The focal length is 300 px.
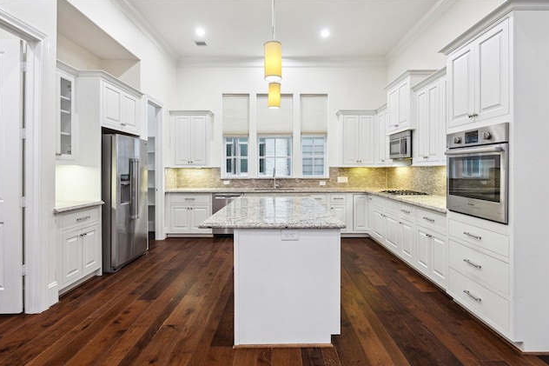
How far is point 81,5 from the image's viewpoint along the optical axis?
3.38 m

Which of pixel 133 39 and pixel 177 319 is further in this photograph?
pixel 133 39

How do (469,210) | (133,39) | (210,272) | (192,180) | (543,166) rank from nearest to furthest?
(543,166) < (469,210) < (210,272) < (133,39) < (192,180)

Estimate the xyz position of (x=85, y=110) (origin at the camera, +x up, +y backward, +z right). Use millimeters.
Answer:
(889, -3758, -2329)

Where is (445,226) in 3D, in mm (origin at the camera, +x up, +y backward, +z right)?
(-437, -3066, 1718)

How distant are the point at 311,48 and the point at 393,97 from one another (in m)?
1.95

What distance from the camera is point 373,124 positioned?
6.11m

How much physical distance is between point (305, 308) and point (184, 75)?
225 inches

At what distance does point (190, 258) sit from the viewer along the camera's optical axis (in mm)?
4520

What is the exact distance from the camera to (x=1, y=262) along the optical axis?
2.71 metres

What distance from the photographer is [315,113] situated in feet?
21.4

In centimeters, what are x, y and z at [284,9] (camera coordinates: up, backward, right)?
(254, -446, 15)

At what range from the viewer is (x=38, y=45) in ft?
9.06

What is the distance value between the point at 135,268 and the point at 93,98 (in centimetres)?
223

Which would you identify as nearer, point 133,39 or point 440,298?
point 440,298

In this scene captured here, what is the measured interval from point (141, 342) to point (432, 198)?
3739 mm

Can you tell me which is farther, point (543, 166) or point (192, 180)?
point (192, 180)

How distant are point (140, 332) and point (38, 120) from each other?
207 centimetres

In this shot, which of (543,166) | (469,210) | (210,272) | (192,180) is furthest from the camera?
(192,180)

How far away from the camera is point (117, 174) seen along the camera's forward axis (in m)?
3.90

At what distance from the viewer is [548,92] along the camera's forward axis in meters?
2.16

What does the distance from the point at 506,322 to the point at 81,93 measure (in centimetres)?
481

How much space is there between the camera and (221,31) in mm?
5199
